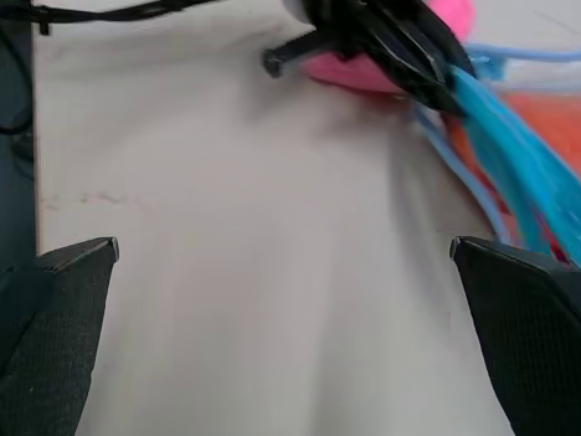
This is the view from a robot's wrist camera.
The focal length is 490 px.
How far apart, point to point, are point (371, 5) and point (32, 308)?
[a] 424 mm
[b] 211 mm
b
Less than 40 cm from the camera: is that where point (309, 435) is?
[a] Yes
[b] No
a
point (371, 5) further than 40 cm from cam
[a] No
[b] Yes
a
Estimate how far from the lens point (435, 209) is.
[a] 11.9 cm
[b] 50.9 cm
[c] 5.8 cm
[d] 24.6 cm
d
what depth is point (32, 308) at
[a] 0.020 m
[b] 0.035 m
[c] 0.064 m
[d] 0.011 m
c
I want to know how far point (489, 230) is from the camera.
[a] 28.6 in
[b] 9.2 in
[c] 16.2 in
b
